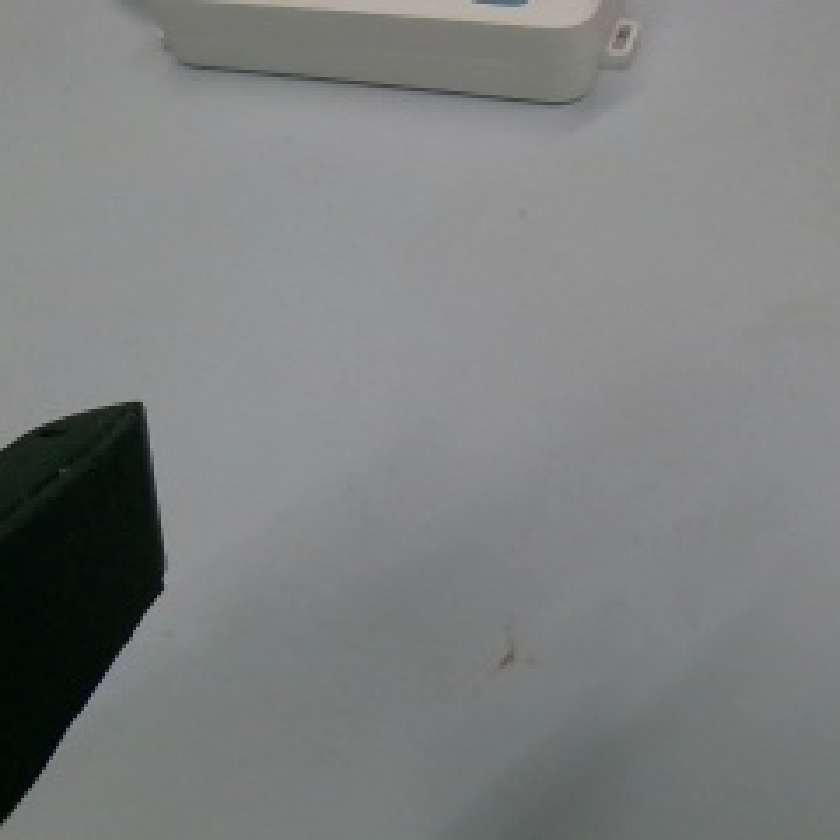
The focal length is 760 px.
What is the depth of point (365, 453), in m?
0.191
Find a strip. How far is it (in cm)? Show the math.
Position in the image: (386, 43)
Opposite edges: (169, 52), (635, 52)
Size in pixels = 635 - 169 = 466 px
Physical size ≈ 17.1 cm
Depth = focal length * physical size / size in pixels = 760 * 17.1 / 466 = 27.9 cm
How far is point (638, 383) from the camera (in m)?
0.193
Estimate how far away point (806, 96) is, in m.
0.245
